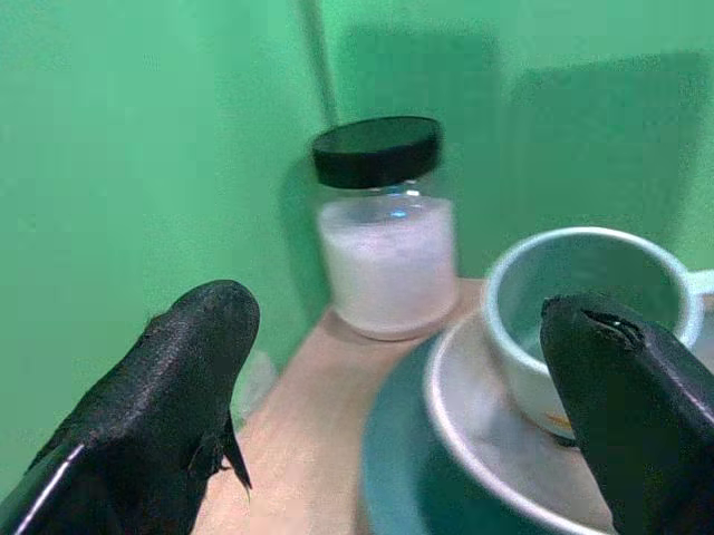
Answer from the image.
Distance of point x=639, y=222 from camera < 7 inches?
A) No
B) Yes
A) No
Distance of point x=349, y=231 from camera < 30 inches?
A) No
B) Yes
B) Yes
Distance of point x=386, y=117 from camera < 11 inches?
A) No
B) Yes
A) No
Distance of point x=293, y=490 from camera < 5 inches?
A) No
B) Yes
A) No
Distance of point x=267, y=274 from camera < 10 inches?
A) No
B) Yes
A) No
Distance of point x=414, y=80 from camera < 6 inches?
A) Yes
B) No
B) No
